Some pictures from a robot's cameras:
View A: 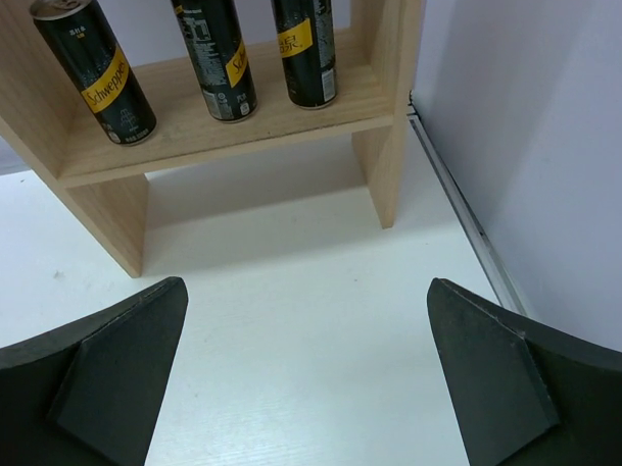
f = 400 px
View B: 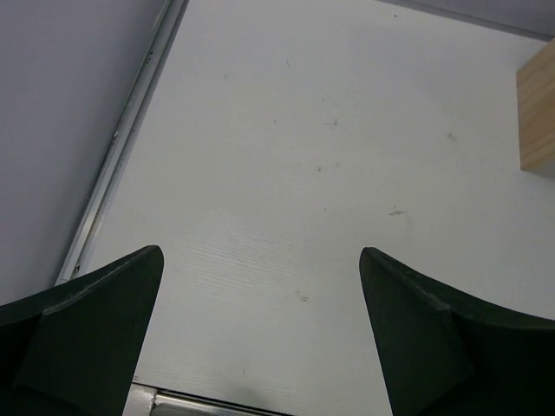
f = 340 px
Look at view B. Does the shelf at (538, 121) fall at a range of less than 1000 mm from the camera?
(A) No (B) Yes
B
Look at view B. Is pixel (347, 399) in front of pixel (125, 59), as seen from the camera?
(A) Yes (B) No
A
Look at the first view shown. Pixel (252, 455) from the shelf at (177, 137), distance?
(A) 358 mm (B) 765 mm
A
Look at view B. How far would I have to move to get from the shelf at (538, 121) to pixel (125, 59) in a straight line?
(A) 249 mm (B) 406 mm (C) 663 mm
C
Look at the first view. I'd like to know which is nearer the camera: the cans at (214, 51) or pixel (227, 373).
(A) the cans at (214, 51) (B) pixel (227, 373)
A
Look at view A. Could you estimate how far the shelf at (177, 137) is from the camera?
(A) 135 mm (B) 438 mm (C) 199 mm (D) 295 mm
B
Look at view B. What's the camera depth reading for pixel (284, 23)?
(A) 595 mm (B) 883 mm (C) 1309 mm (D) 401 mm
A
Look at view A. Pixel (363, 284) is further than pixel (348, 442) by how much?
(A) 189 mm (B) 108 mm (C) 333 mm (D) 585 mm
B
